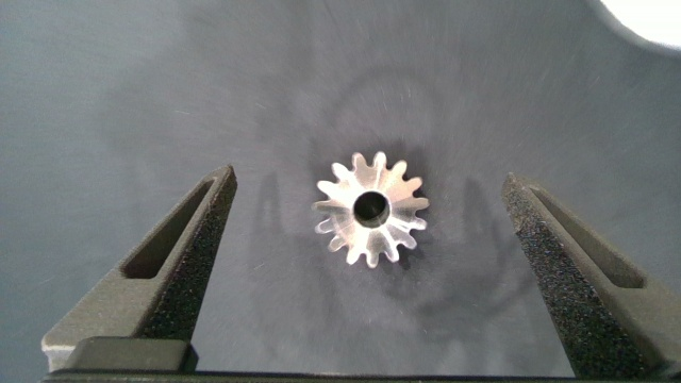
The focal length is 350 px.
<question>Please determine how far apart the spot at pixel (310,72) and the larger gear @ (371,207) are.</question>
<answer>approx. 0.076 metres</answer>
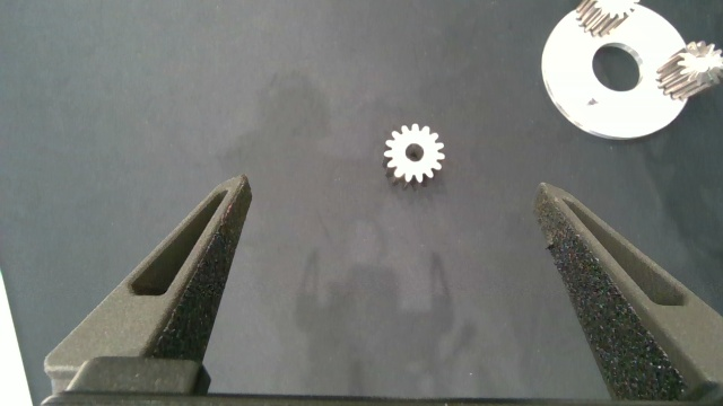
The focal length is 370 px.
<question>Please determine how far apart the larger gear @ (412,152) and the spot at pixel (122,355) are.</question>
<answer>approx. 0.285 metres</answer>
